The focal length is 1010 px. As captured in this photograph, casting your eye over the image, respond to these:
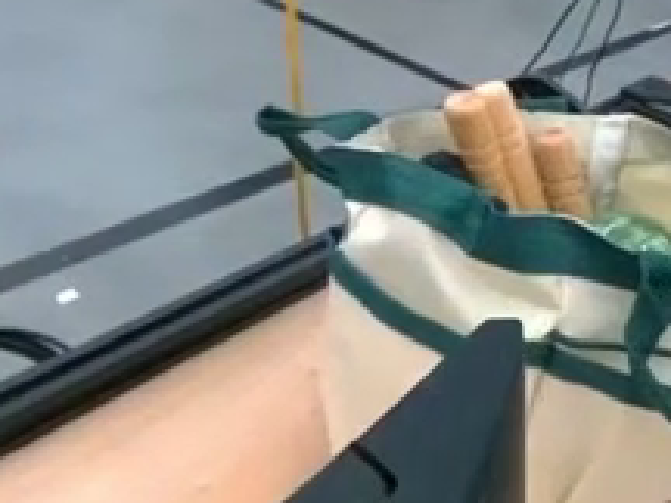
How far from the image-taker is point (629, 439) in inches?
13.48

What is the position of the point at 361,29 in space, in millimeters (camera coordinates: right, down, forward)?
(92, -725, 3268)

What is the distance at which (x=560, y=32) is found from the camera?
136.42 inches

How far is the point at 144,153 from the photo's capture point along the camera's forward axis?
2388 mm

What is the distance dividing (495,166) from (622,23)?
3.35m

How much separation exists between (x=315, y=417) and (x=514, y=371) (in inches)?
14.69

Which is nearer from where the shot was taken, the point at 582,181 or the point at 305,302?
the point at 582,181

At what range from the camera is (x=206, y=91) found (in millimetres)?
2705

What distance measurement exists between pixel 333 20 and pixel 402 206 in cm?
302.0

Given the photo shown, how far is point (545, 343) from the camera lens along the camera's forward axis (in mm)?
329

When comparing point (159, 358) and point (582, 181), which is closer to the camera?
point (582, 181)

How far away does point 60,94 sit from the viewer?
8.541ft

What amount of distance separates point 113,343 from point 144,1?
113.46 inches

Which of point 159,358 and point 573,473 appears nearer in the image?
point 573,473

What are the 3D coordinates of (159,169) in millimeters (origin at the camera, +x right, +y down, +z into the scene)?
(-381, -189, 2343)

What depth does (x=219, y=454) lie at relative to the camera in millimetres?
431

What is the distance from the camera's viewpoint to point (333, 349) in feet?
1.28

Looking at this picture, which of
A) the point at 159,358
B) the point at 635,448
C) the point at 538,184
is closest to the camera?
the point at 635,448

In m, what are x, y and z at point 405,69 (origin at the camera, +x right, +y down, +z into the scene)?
(0.216, -0.550, 3.024)

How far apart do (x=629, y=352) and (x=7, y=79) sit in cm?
252.4

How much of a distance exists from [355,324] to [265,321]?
0.476 feet

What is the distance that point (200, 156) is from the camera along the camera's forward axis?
94.66 inches

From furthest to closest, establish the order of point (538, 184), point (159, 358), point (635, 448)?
1. point (159, 358)
2. point (538, 184)
3. point (635, 448)
